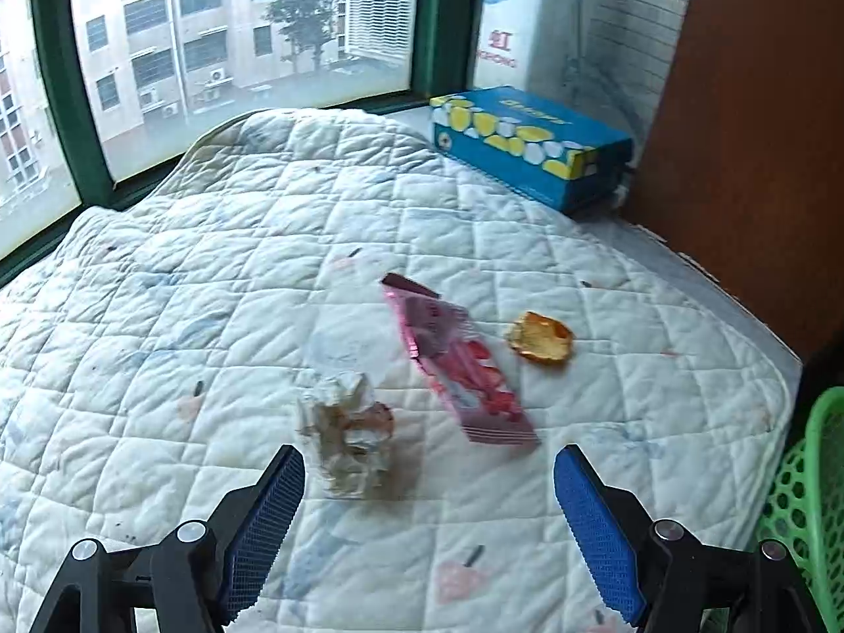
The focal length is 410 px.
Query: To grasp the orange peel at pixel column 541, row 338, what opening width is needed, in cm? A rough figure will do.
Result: 4cm
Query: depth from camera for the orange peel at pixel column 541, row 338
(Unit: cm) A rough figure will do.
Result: 29cm
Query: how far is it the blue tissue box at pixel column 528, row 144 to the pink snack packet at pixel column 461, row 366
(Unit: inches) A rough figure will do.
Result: 11in
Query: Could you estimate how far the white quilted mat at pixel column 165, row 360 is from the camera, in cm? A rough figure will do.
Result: 27cm
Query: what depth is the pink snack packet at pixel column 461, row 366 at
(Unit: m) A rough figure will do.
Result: 0.26m
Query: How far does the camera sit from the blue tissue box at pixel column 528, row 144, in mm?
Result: 391mm
